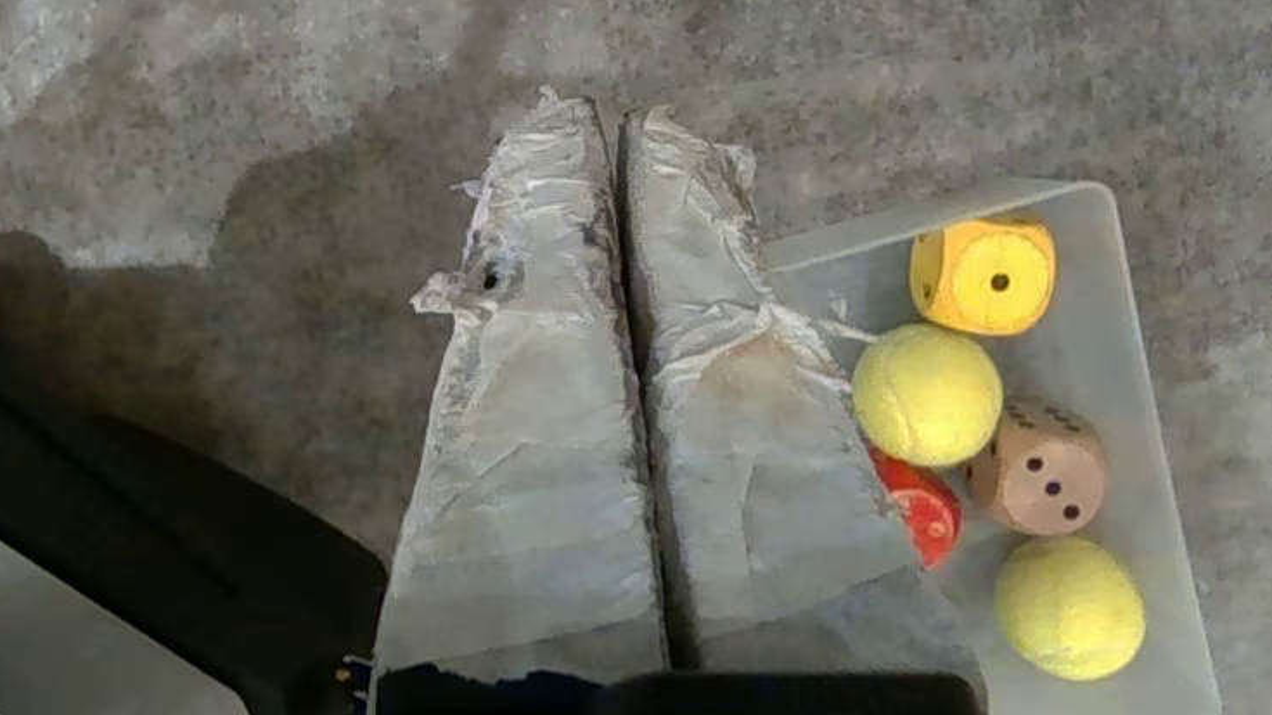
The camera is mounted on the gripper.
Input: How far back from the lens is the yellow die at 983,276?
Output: Approximately 48.6 centimeters.
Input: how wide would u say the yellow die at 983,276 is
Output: Approximately 6.1 centimeters.
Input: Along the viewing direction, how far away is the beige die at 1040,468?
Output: Approximately 51.0 centimeters.
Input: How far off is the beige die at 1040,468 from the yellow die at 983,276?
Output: Approximately 10.0 centimeters.
